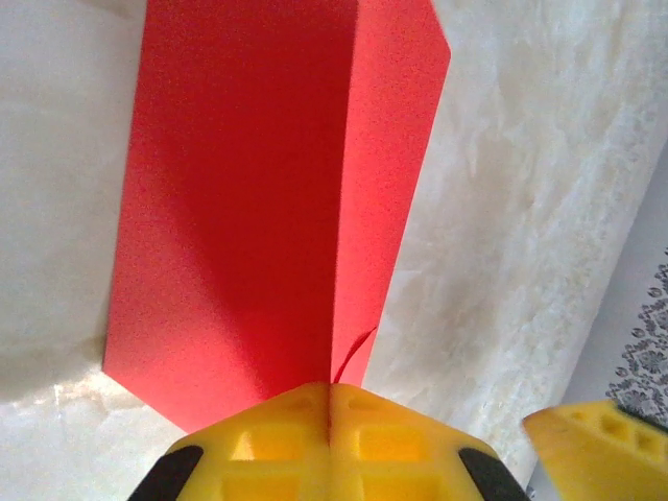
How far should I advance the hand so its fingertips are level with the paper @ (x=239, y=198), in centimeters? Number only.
2.4
